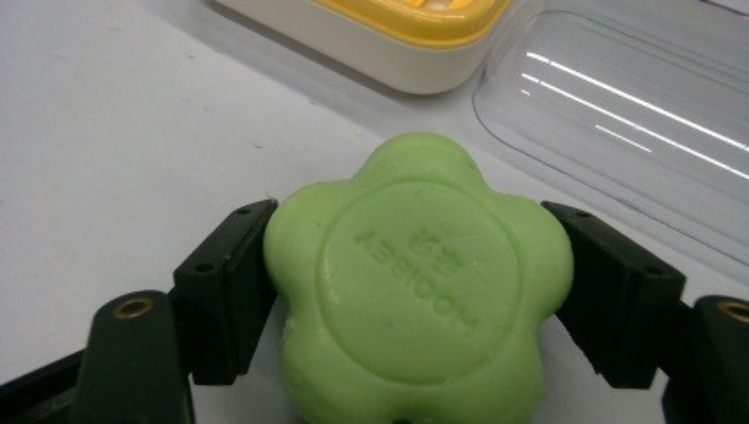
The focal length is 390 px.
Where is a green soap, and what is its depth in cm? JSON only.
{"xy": [419, 260], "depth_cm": 6.6}
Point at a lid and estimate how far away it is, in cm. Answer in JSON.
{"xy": [612, 94], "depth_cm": 15.4}
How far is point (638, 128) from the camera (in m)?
0.146
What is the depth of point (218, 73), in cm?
14.7
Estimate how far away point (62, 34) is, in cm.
15.1
